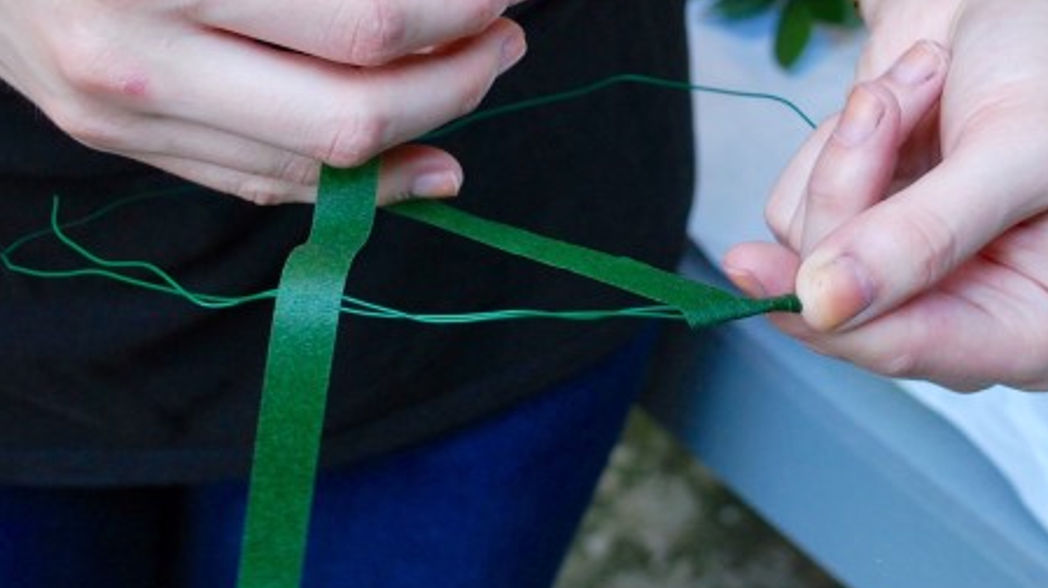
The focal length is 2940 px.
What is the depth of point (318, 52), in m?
0.640
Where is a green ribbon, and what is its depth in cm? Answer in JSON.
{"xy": [311, 395], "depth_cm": 70.0}
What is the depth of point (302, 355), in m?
0.698
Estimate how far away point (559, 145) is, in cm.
83.1
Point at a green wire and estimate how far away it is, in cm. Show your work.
Location: (351, 304)
Endpoints: (8, 269), (811, 124)
Size in the image = √((811 - 8)² + (269 - 124)²) = 816 px
Real size ≈ 21.5 cm
Depth = focal length × real size / size in the image = 2940 × 21.5 / 816 = 77.5 cm
